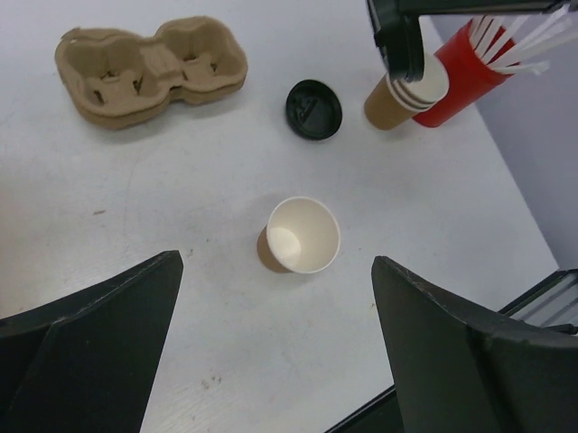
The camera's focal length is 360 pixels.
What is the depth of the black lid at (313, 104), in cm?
55.5
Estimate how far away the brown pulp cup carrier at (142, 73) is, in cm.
41.3
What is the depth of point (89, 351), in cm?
8.4
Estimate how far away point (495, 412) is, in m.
0.06
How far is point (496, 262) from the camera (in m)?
0.62
